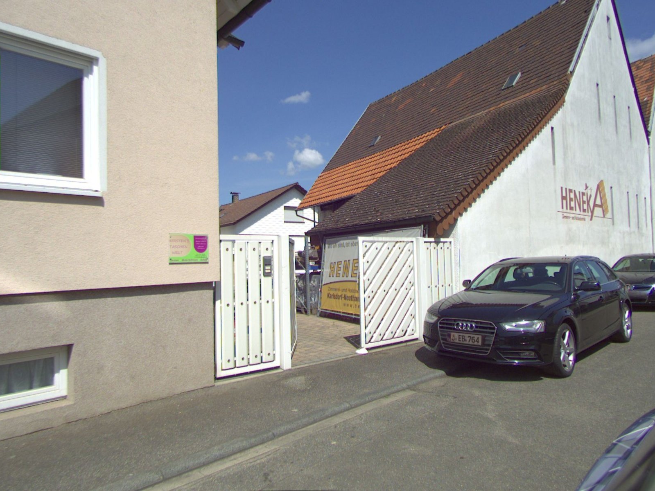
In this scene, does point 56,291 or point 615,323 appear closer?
point 56,291

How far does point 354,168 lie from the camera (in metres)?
19.6

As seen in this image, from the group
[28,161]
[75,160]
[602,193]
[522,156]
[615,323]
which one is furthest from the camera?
[602,193]

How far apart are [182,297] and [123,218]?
106cm

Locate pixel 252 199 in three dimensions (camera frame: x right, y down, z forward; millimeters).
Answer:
(-6523, -3812, 34980)

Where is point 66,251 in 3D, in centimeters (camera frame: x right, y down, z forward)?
(-248, 6, 370)

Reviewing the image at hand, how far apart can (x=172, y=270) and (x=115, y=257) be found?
0.64m

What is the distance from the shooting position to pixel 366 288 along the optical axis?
655cm

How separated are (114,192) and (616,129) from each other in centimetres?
1645

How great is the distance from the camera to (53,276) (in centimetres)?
363

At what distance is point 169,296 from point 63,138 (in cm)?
196

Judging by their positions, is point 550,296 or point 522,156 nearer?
point 550,296

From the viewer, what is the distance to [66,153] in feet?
13.3

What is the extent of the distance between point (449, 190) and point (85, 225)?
656cm

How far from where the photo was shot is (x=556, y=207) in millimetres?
10809

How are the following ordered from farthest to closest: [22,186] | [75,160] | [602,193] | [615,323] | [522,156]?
[602,193], [522,156], [615,323], [75,160], [22,186]

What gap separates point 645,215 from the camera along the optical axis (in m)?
16.7

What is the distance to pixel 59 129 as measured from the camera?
4.04 metres

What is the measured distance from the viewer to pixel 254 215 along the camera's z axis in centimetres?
3035

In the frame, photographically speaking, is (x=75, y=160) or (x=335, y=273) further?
(x=335, y=273)

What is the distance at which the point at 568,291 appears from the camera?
564cm

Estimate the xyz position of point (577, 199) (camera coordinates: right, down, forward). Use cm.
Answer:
(696, -126, 1189)

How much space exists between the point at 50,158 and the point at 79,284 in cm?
130
